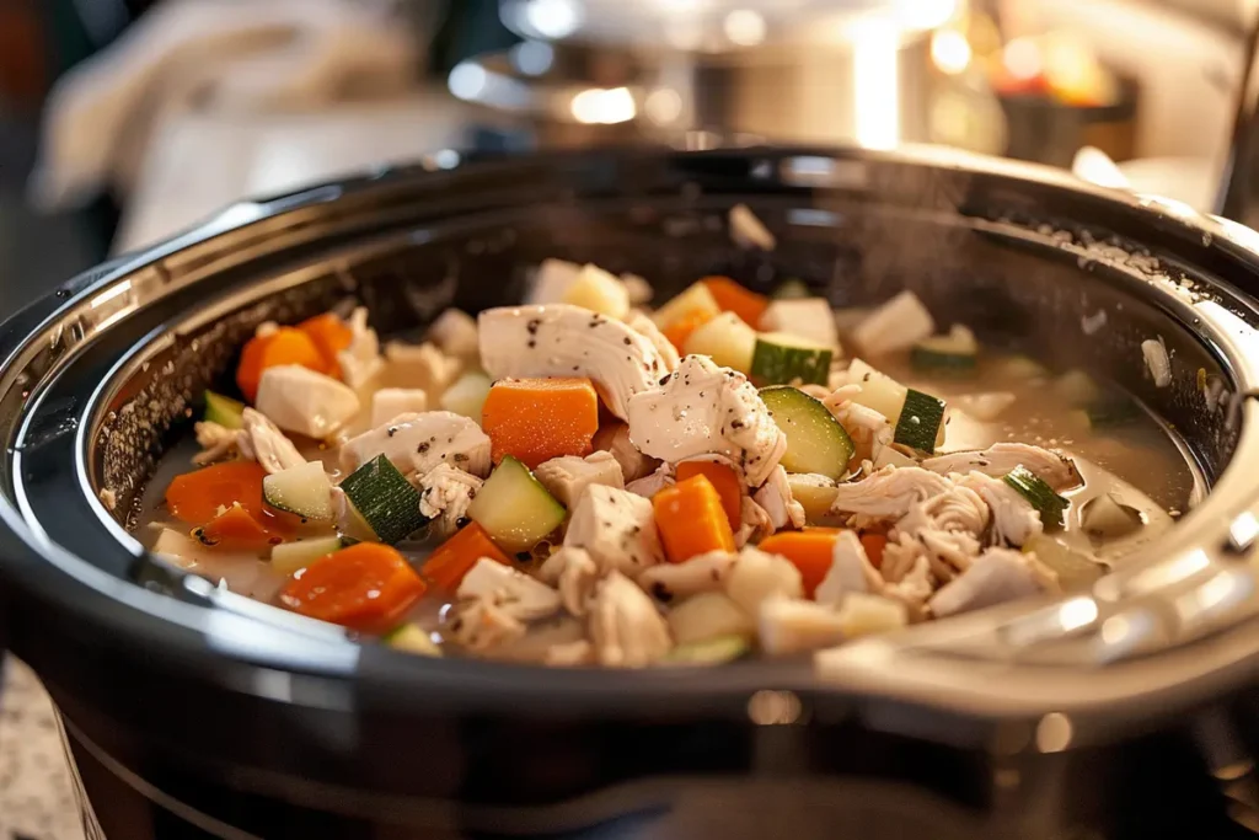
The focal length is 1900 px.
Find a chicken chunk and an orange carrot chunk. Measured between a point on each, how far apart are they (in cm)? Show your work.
Chicken chunk: pixel (569, 349), depth ≈ 48.8 cm
Orange carrot chunk: pixel (355, 588), depth ≈ 42.2 cm
Gap across the image ≈ 7.2 cm
Depth gap = 48.8 − 42.2 = 6.6 cm
Total distance = √(gap across the image² + depth gap²) = √(7.2² + 6.6²) = 9.8 cm
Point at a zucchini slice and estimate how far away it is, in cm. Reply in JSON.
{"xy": [515, 508], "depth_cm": 44.6}
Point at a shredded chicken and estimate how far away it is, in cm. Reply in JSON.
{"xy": [1008, 461], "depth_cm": 46.3}
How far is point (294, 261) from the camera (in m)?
0.54
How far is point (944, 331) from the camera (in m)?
0.58
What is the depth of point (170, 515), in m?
0.48
